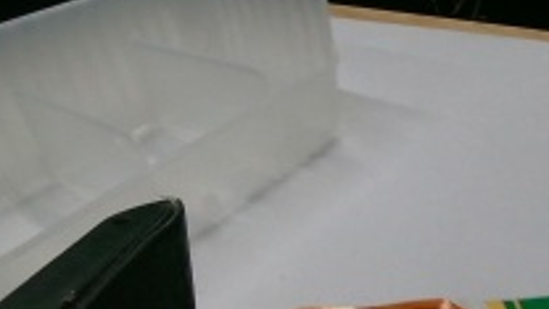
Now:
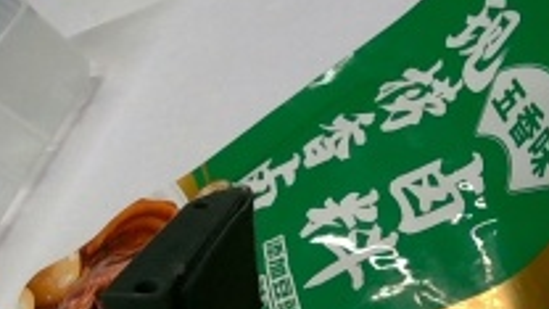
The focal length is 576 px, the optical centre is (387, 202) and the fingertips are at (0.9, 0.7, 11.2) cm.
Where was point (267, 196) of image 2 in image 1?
out of view
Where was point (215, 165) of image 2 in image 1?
[531, 308]
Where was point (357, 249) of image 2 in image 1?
out of view
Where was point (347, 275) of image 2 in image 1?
out of view
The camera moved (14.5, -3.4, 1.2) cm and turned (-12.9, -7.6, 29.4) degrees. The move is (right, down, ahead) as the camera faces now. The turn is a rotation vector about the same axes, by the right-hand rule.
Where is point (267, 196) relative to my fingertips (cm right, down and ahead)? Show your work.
Same point in image 1: out of view, so can't triangulate
Depth ≈ 16.8 cm
Right of the camera = (x - centre x) * depth / focal length = (267 - 387) * 16.8 / 576 = -3.5 cm
Down from the camera = (y - centre y) * depth / focal length = (196 - 202) * 16.8 / 576 = -0.2 cm
Offset = (right, down, depth) - fingertips = (-3.5, -0.2, 16.8) - (0.9, 0.7, 11.2) = (-4.4, -0.9, 5.6) cm
Would the fingertips close on that exact spot? no
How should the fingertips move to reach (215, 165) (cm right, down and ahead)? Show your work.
Same point in image 1: (531, 308)
Lens distortion: small
Corrected for the turn = (531, 308) rotated by (12.9, 7.6, -29.4) degrees = (615, 77)
Shift in x = 615 - 215 = 400 px
Pixels from centre = 615 - 387 = 228 px
Depth = (focal length * move right - pixels from centre * move ahead) / shift = (576 * 14.5 - 228 * 1.2) / 400 = (8352 - 273.6) / 400 = 8078.4 / 400 = 20.2 cm
Right of the camera = (x - centre x) * depth / focal length = (215 - 387) * 20.2 / 576 = -6.0 cm
Down from the camera = (y - centre y) * depth / focal length = (165 - 202) * 20.2 / 576 = -1.3 cm
Offset = (right, down, depth) - fingertips = (-6.0, -1.3, 20.2) - (0.9, 0.7, 11.2) = (-6.9, -2.0, 9.0) cm
Would the fingertips close on that exact spot? no
